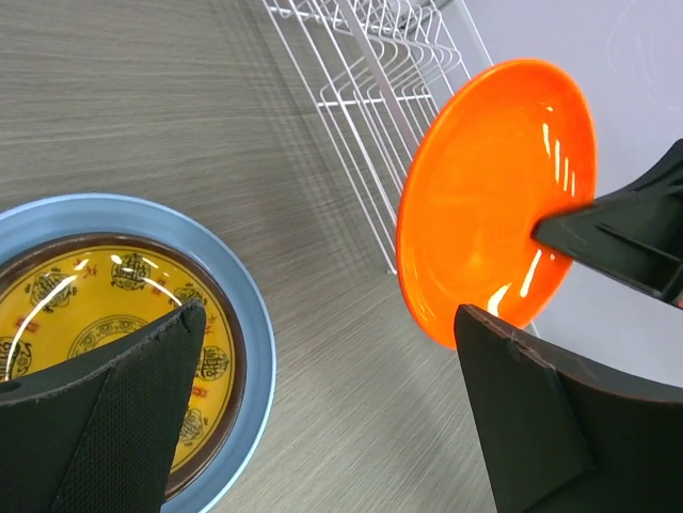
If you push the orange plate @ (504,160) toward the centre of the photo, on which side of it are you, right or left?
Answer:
Right.
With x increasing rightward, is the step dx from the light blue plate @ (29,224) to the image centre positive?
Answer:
Yes.
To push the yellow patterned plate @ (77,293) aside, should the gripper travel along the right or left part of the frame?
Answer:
Left.
